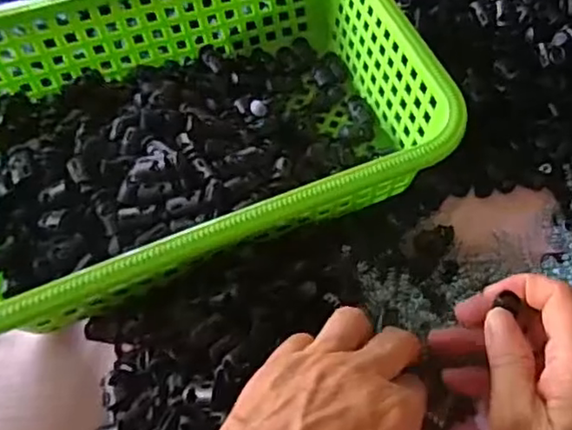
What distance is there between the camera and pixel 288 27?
484 mm

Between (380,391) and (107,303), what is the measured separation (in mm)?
180

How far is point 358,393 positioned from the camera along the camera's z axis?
258mm

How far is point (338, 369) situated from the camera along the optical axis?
0.270m

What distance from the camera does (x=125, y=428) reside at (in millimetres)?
354

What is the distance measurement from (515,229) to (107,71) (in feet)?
1.006

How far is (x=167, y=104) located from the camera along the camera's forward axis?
1.381 ft

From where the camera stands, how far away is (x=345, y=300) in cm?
35.6

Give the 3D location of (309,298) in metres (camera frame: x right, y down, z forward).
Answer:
(0.016, 0.045, 0.353)

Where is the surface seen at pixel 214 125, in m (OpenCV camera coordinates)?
(-0.042, -0.058, 0.409)

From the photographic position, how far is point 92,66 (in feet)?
1.515

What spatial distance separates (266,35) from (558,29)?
223 mm

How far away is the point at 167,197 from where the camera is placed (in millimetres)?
374

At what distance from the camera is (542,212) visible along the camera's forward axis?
405mm

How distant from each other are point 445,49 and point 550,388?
0.246 metres

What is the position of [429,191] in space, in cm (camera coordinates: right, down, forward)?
(10.2, -1.7, 42.5)
